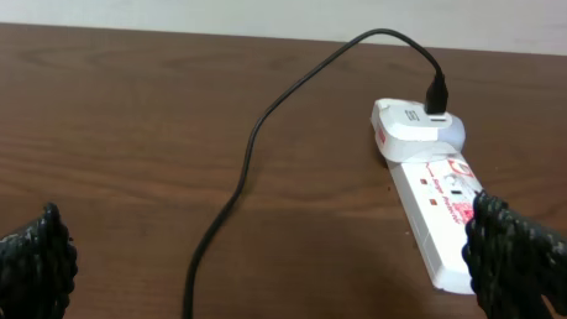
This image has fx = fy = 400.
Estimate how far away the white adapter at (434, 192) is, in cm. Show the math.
Actual size ≈ 6.3 cm
Endpoints: (403, 205), (474, 177)
Apparent size = √((474 - 403)² + (205 - 177)²) = 76 px
Depth = focal length × actual size / apparent size = 400 × 6.3 / 76 = 33.2 cm
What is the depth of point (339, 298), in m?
0.259
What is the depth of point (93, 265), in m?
0.271
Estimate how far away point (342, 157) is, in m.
0.379
